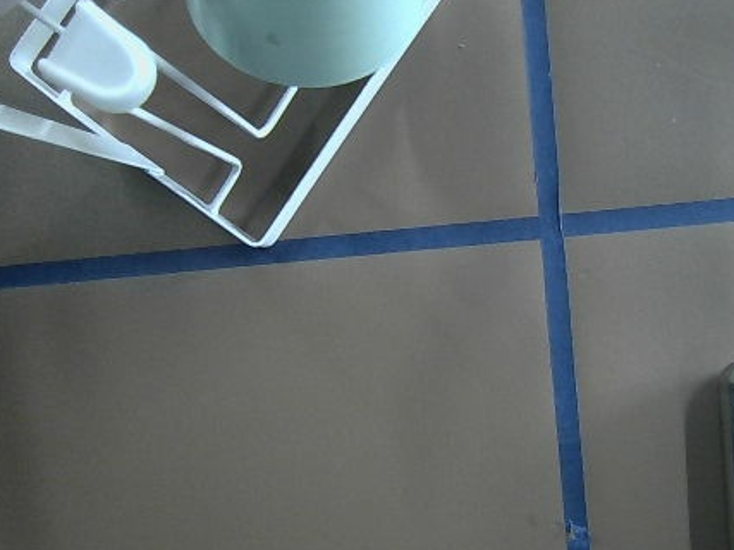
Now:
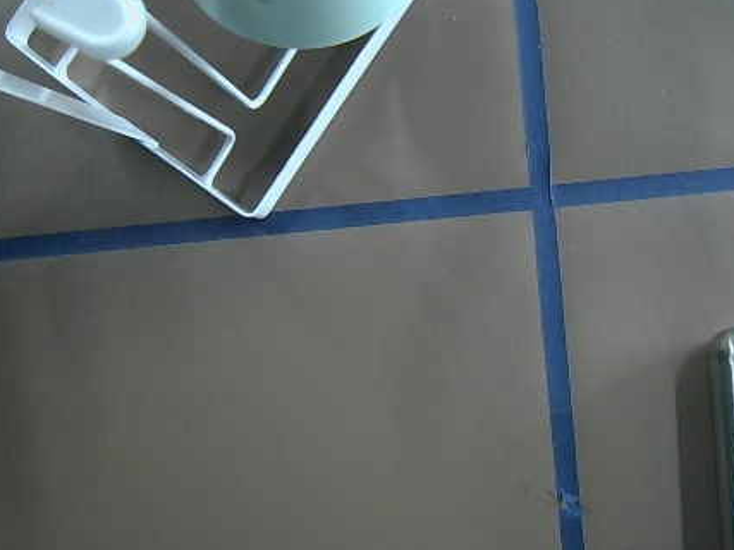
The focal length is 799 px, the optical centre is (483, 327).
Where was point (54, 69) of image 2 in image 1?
[58, 95]
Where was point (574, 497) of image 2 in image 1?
[583, 528]
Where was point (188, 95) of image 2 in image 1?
[191, 125]
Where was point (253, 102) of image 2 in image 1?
[259, 131]
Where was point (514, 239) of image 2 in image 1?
[523, 269]
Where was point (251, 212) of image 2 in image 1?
[258, 241]
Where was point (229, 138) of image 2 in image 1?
[235, 167]
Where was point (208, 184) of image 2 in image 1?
[214, 213]
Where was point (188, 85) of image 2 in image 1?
[193, 112]
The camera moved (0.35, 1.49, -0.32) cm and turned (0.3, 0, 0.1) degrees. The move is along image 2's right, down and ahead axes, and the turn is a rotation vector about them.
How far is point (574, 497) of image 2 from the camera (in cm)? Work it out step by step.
Match in image 1: (583, 528)
Lens distortion: small
With the camera's turn undone = (583, 528) rotated by (-0.3, 0, -0.1) degrees = (583, 532)
Disparity in y = 532 - 497 = 35 px
Pixels from centre = 532 - 327 = 205 px
Depth = (focal length * move down - pixels from centre * move ahead) / disparity = (799 * 1.49 - 205 * (-0.32)) / 35 = (1190.51 - (-65.6)) / 35 = 1256.11 / 35 = 35.9 cm
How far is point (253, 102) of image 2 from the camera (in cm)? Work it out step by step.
Match in image 1: (259, 131)
Lens distortion: small
With the camera's turn undone = (259, 131) rotated by (-0.3, 0, -0.1) degrees = (259, 136)
Disparity in y = 136 - 102 = 34 px
Pixels from centre = 136 - 327 = -191 px
Depth = (focal length * move down - pixels from centre * move ahead) / disparity = (799 * 1.49 - (-191) * (-0.32)) / 34 = (1190.51 - 61.12) / 34 = 1129.39 / 34 = 33.2 cm
